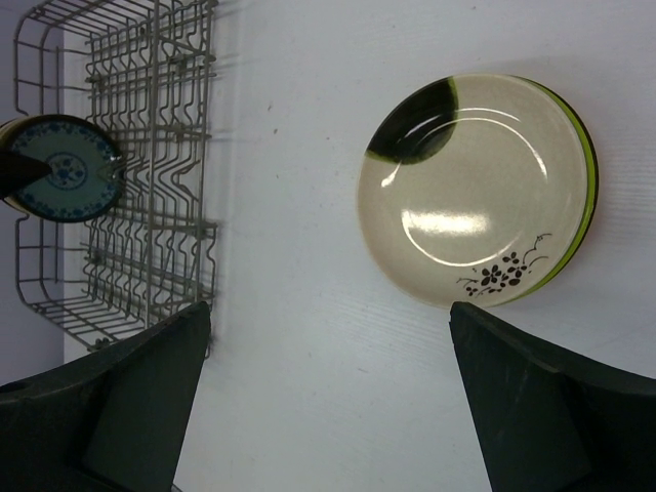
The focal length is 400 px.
Distance, point [623, 444] to the table seen at [308, 103] in inches? Answer: 14.7 inches
what's the real distance point [219, 285] to point [407, 386]
(in inches) Answer: 10.1 inches
In this picture, how far from the camera is the table seen at [308, 103] in inches? Answer: 15.3 inches
Find the real distance, not the image one, between point [448, 237] and point [232, 327]. (in inches) Answer: 11.7 inches
